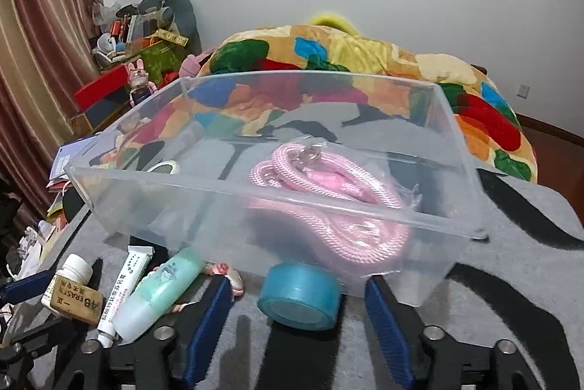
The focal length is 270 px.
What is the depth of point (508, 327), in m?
0.108
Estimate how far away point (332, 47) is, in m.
0.636
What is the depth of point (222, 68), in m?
0.589
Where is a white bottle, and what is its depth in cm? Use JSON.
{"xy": [75, 268], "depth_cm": 14.4}
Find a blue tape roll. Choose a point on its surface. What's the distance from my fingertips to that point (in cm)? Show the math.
Where the fingertips would meet: pixel (297, 288), depth ≈ 12.9 cm
Blue tape roll: pixel (300, 295), depth ≈ 11.0 cm
Ahead = object depth - fingertip depth = 11.0 - 12.9 = -1.9 cm
Right of the fingertips ≈ 0.1 cm
Down from the fingertips ≈ -0.2 cm
Distance = √(ahead² + right² + down²) = √((-1.9)² + 0.1² + (-0.2)²) = 1.9 cm
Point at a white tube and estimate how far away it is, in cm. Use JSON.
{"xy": [140, 256], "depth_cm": 16.4}
